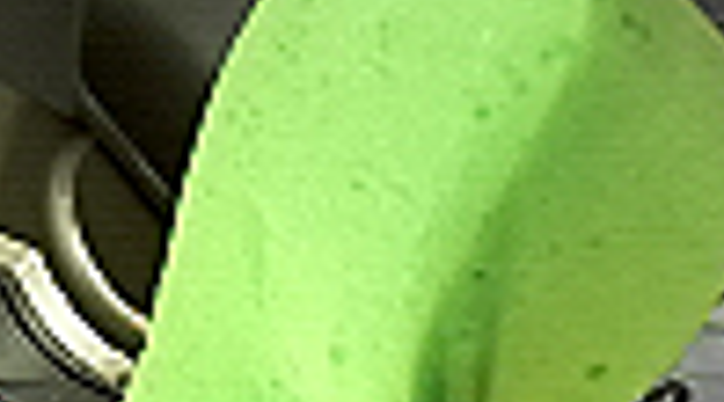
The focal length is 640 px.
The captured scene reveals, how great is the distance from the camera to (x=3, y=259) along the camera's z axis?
8.72 inches

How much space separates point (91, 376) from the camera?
238mm

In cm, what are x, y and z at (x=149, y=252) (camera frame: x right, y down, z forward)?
(-8.7, 2.1, 25.6)

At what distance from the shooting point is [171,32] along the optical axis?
273 millimetres

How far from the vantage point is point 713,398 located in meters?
0.602

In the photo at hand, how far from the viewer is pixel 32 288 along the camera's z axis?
226mm

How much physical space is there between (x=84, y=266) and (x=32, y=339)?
1.44 inches

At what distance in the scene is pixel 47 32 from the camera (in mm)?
307

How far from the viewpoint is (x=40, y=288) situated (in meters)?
0.225

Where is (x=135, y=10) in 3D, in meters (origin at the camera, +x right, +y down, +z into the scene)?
(-0.101, -0.085, 0.274)

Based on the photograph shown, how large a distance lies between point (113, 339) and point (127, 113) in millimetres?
94

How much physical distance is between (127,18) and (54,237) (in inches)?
4.17

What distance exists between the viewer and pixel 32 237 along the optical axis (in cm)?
22.4

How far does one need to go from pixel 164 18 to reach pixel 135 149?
0.205 ft
